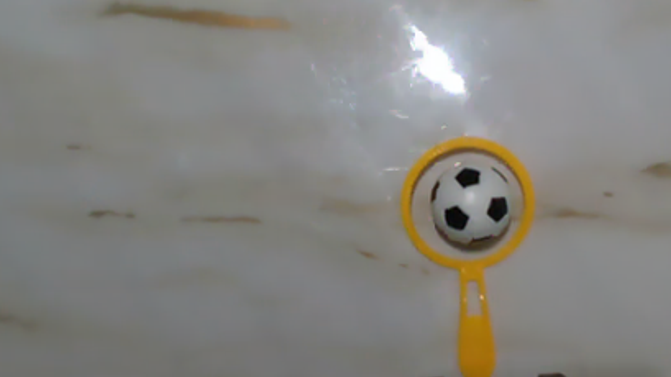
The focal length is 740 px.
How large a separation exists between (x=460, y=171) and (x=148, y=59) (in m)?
0.153

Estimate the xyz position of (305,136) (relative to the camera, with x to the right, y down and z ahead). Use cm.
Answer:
(-1.3, -2.3, 34.0)

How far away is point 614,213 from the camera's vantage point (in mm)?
326

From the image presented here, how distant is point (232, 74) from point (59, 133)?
0.276 ft

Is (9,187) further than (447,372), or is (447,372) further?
(9,187)

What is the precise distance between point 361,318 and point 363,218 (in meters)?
0.045

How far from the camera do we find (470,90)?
13.15 inches

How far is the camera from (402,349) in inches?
13.01

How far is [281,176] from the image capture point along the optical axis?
1.115 feet

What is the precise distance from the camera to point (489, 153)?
1.081 ft

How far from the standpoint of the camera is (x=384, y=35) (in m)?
0.339

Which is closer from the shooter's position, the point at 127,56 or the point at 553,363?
the point at 553,363

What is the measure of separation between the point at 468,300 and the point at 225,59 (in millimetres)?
156

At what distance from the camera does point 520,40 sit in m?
0.333

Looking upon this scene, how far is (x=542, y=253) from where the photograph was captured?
0.327 metres

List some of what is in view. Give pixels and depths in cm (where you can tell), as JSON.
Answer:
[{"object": "ball", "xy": [473, 202], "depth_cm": 29.8}, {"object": "ring", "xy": [474, 328]}]

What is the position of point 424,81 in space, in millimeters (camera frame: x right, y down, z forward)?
(40, -48, 336)
